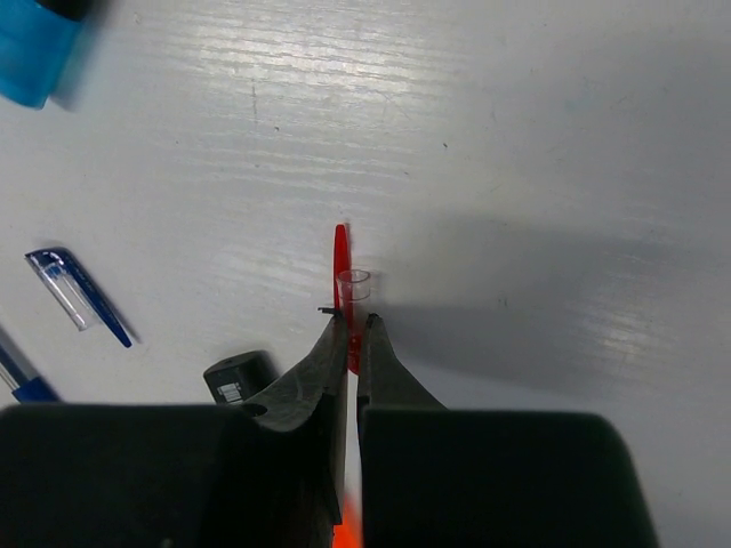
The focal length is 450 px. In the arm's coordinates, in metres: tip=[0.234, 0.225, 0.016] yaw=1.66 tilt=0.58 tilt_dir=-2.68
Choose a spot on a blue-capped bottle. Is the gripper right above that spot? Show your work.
Blue-capped bottle: pixel (39, 29)
Where the gripper would land: (361, 322)
Offset right in the picture ≈ -0.090 m
Offset up in the picture ≈ 0.090 m
Picture right, in the arm's axes = (cos(yaw), sin(yaw)) = (cos(1.66), sin(1.66)) = (-0.089, 0.996)
Picture up, in the arm's axes = (-sin(yaw), cos(yaw)) = (-0.996, -0.089)
Move = offset right × picture right + offset up × picture up = -0.090 × (-0.089, 0.996) + 0.090 × (-0.996, -0.089) = (-0.082, -0.098) m
New position = tip + move = (0.234, 0.225) + (-0.082, -0.098) = (0.152, 0.127) m
Distance to move = √((-0.082)² + (-0.098)²) = 0.128 m
Lined up (within 0.02 m)? 0.128 ≥ 0.02, so no
